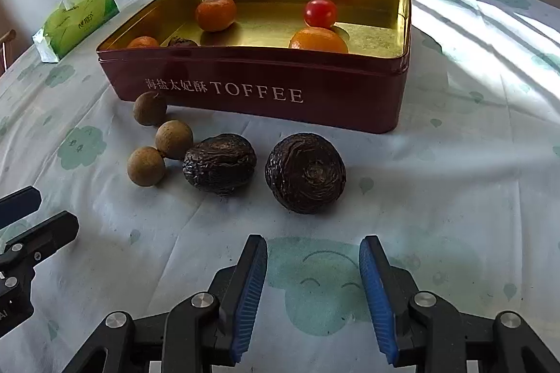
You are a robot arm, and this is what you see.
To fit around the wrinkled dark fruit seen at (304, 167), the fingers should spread 3.6cm.
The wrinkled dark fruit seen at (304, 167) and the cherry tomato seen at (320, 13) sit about 16.7cm from each other.
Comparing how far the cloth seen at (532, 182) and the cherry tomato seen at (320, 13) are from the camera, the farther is the cherry tomato.
